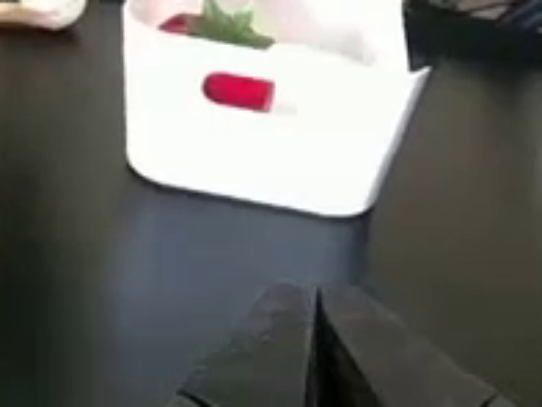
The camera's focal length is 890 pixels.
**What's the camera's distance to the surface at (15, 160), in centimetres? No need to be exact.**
It's 42 cm away.

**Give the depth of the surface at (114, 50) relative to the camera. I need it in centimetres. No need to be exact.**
It's 52 cm away.

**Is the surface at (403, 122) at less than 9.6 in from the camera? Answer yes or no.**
no

